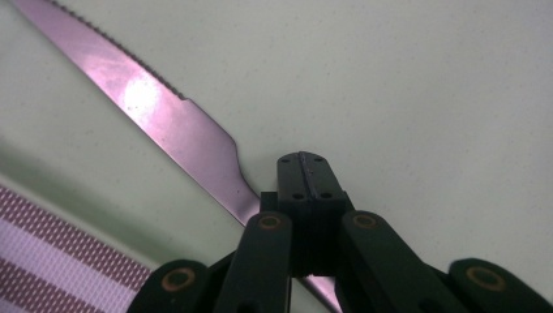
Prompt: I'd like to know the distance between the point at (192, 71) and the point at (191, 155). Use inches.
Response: Somewhere around 1.4 in.

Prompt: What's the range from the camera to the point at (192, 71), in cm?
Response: It's roughly 11.5 cm from the lens.

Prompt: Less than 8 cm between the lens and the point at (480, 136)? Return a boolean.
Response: False

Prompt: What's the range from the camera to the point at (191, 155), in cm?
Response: The depth is 11.4 cm.

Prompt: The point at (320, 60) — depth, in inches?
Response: It's 4.8 in away.

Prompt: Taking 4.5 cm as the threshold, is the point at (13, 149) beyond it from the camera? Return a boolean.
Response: True

